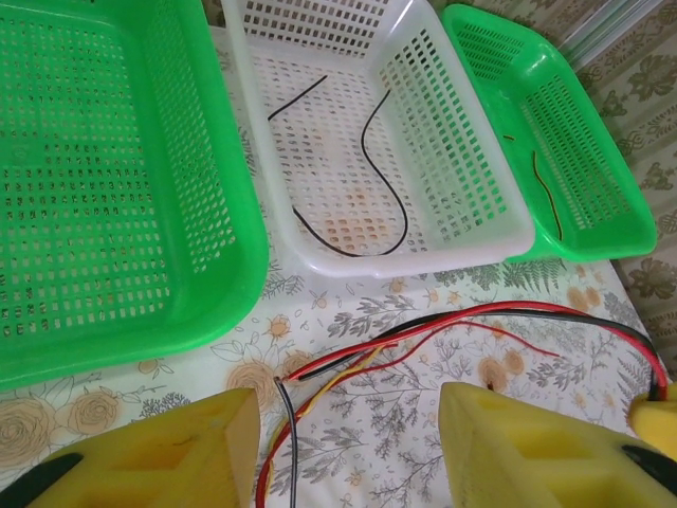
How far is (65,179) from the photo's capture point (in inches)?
12.37

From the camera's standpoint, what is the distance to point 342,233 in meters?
0.41

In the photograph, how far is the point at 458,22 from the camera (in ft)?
1.81

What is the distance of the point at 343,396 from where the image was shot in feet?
1.15

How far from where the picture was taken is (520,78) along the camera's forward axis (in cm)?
67.2

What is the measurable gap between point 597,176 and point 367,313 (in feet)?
1.43

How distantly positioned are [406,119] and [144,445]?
0.49 m

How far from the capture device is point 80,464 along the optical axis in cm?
6.3

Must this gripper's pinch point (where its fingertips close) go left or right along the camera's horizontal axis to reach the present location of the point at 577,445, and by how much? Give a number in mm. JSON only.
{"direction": "right", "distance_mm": 36}

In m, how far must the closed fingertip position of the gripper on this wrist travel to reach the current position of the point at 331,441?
0.26

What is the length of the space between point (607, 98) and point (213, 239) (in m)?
0.71

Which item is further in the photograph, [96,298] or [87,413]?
[96,298]

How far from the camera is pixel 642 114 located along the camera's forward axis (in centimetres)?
64.3

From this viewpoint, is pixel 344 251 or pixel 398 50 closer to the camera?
pixel 344 251

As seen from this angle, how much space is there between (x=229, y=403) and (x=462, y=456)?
0.05 m

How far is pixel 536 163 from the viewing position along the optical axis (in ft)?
2.13

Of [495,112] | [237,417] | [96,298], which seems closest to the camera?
[237,417]

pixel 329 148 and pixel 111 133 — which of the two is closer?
pixel 111 133

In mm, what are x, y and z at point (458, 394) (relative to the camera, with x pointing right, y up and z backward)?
(24, -28, -83)

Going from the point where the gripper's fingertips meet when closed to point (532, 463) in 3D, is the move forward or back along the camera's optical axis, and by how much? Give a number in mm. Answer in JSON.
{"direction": "back", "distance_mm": 33}

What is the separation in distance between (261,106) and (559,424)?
0.29 m

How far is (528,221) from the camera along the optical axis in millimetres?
396

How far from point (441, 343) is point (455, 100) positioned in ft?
0.87

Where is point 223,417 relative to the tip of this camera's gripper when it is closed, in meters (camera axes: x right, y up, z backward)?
(-0.024, 0.004, 0.017)

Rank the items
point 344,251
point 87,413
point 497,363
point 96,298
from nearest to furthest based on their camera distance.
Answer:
point 87,413, point 96,298, point 344,251, point 497,363

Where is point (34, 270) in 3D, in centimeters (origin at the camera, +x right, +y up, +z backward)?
(-21.2, -1.1, -28.1)

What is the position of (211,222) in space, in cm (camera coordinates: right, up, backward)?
(-9.3, 2.3, -29.3)
